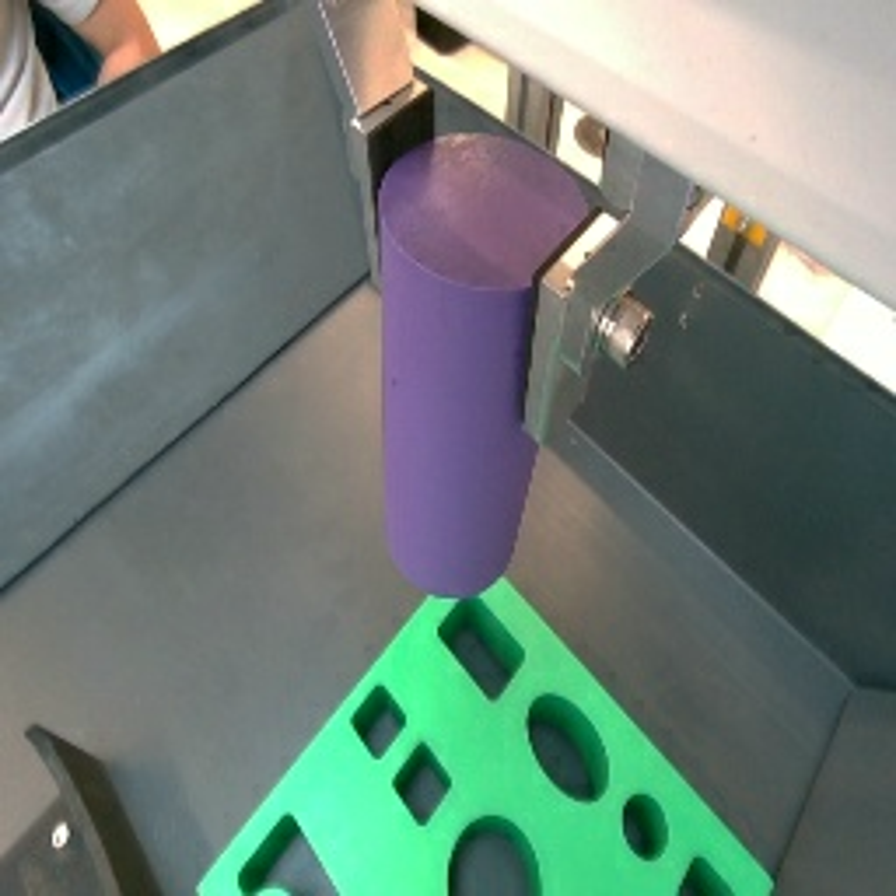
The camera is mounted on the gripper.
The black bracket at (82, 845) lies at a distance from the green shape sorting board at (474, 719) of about 10 in.
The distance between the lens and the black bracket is 13 in.
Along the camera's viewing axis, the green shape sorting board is 13 in out.
